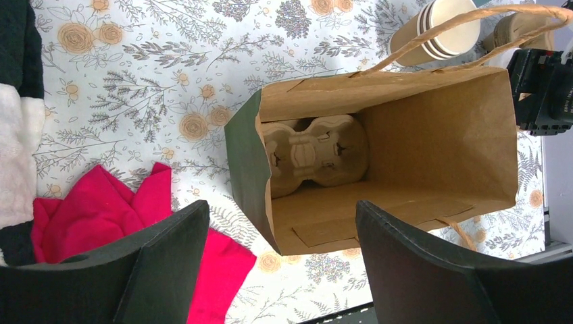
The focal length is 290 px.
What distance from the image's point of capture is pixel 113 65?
1.262 feet

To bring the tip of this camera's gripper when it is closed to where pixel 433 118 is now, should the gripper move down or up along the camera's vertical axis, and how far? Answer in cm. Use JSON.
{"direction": "up", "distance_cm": 6.8}

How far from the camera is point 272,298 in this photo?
46.3cm

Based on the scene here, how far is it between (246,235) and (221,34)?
11.95 inches

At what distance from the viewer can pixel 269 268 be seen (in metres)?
0.460

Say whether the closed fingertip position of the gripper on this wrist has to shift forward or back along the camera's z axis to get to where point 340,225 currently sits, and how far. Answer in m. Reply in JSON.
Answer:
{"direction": "forward", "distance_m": 0.084}

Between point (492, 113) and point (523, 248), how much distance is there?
1.839 ft

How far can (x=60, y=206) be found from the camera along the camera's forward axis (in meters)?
0.360

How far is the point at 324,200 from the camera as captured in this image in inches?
13.61

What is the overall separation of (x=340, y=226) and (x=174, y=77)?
1.048ft

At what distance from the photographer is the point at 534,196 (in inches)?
25.03

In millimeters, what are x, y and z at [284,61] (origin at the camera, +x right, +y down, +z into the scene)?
(-6, -162, 455)

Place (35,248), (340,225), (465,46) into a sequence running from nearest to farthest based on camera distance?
(340,225) → (35,248) → (465,46)

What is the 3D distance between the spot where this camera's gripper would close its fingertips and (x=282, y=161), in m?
0.266

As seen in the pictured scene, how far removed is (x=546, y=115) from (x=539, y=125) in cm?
1.2

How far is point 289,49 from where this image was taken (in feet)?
1.497

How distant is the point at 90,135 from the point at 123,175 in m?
0.066

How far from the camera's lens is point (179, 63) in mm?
409

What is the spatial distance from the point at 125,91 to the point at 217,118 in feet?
0.416

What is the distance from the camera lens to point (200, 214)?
0.429 feet

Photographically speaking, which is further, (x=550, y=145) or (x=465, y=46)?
(x=550, y=145)

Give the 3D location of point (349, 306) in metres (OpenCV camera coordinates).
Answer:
(0.107, 0.247, 0.506)

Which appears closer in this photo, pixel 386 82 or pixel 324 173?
pixel 386 82

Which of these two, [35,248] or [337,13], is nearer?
[35,248]

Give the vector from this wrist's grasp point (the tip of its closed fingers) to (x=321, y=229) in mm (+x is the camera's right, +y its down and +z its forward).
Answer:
(28, 31, 75)

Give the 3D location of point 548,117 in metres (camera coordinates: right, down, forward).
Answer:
(0.317, -0.058, 0.350)

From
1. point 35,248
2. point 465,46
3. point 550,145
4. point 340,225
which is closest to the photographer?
point 340,225
